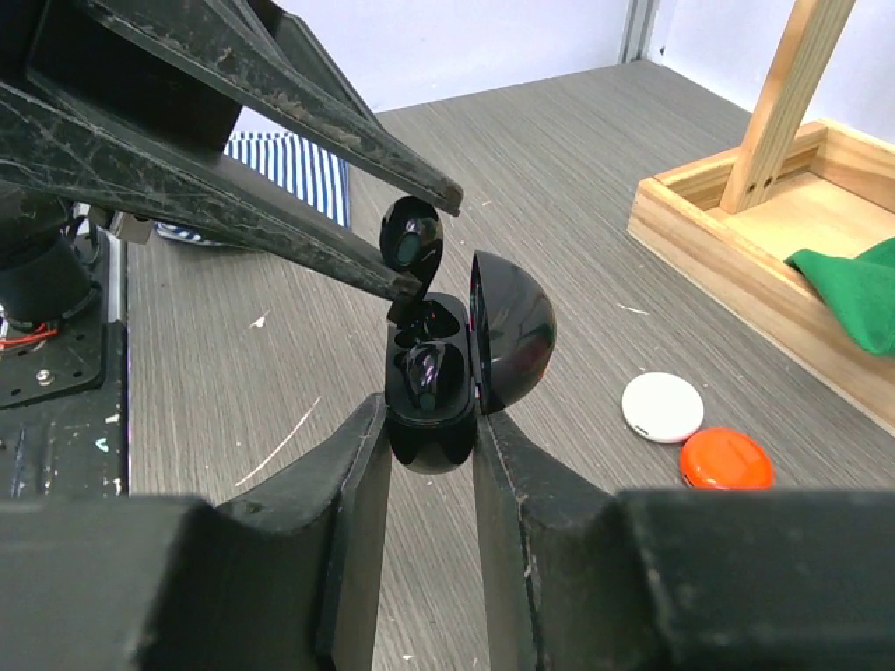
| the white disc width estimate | 5 cm. |
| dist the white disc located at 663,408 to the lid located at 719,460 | 5 cm. |
